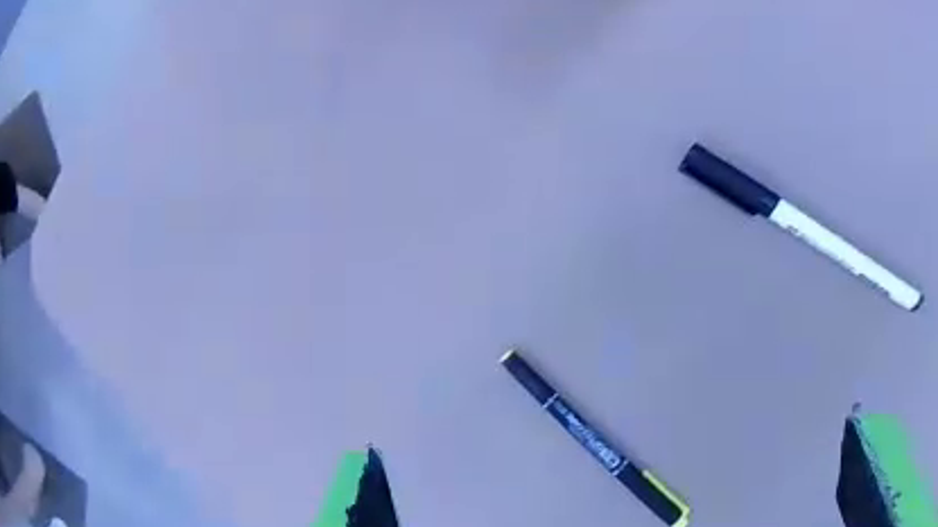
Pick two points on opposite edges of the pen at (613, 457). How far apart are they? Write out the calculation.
Real size: about 13.2 cm
Opposite edges: (502, 359), (685, 521)
Apparent size = sqrt((685 - 502)^2 + (521 - 359)^2) = 244 px
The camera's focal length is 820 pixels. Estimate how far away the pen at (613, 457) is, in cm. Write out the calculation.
Distance = focal length * real size / apparent size = 820 * 13.2 / 244 = 44.4 cm
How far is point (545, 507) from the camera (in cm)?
43.6
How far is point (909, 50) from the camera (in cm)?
36.9
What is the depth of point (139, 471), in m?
1.595
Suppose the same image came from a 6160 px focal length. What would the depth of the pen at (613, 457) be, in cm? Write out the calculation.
Distance = focal length * real size / apparent size = 6160 * 13.2 / 244 = 333.2 cm
